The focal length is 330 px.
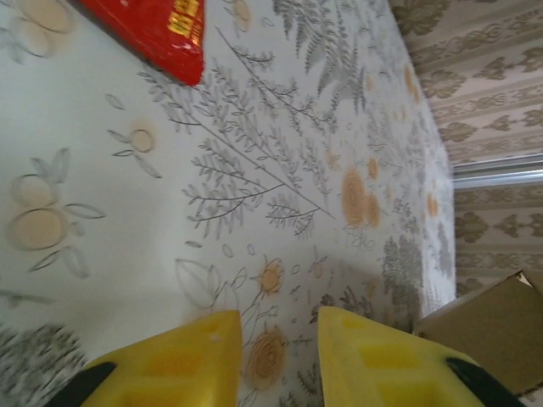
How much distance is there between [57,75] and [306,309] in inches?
6.28

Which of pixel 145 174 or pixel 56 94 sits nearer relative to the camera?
pixel 56 94

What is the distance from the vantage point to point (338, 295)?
0.738ft

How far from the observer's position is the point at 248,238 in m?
0.154

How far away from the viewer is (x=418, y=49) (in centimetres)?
45.8

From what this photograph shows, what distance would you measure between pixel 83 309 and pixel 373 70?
0.317 meters

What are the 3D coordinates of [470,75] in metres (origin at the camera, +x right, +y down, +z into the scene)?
(0.291, -0.192, 0.486)

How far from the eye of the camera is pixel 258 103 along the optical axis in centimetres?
16.8

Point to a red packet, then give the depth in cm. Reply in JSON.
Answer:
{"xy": [153, 30], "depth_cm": 11.1}

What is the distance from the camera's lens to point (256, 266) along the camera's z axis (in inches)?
6.21

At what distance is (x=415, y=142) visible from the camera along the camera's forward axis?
0.438 metres

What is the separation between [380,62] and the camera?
1.121 ft

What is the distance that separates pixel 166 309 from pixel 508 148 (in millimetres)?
732

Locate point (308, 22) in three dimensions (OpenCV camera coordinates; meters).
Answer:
(0.023, -0.121, 0.219)

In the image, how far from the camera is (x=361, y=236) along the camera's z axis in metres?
0.265

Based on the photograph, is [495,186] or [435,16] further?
[495,186]

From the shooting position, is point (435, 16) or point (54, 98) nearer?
point (54, 98)

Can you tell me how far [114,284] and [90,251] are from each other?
1.3 cm
